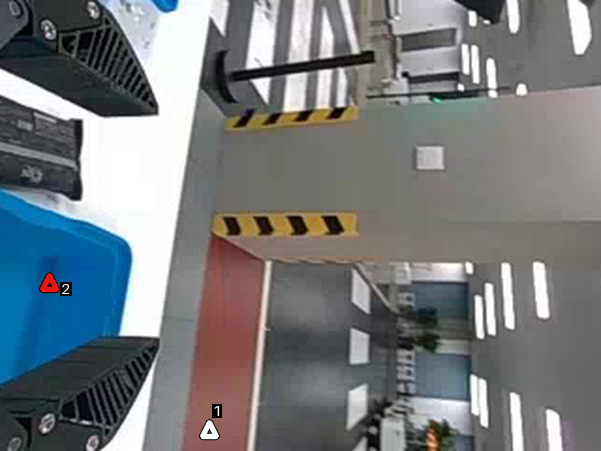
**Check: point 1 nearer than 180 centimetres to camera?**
No.

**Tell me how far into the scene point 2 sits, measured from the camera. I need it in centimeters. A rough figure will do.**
43

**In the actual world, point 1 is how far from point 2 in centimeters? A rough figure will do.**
213

